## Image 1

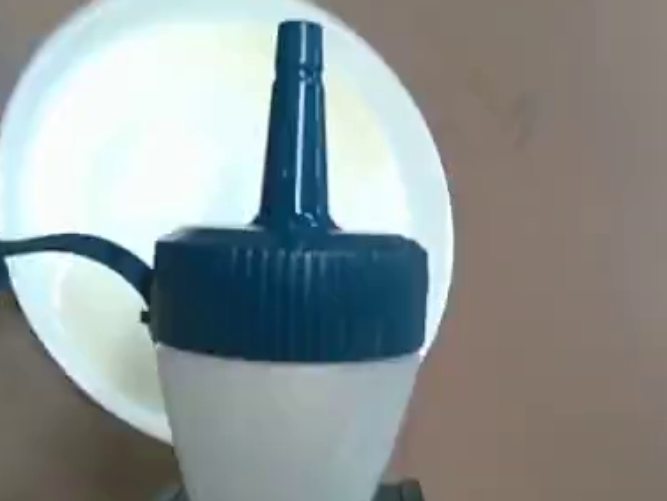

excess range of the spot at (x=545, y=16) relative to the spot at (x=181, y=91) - 0.122 m
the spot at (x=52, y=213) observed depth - 0.241 m
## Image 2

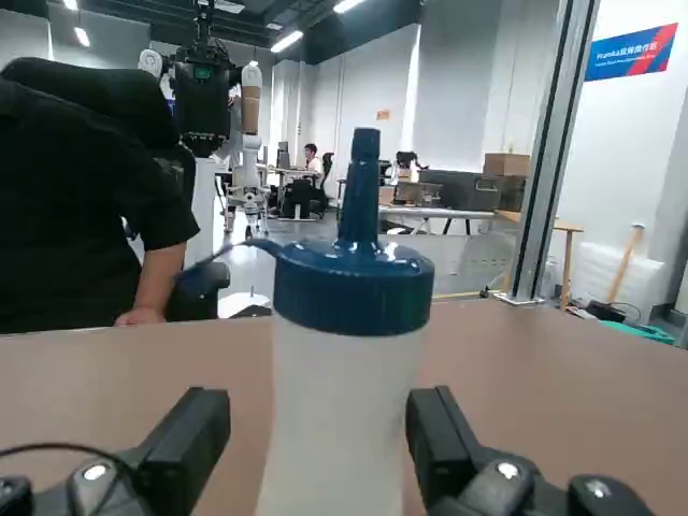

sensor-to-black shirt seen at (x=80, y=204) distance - 0.758 m
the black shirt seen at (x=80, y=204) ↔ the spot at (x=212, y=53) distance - 1.287 m
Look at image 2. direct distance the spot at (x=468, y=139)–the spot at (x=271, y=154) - 2.847 m
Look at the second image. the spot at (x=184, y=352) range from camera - 0.397 m
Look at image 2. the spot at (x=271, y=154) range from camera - 6.172 m
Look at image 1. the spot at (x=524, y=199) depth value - 0.361 m
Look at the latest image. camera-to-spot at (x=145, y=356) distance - 0.383 m
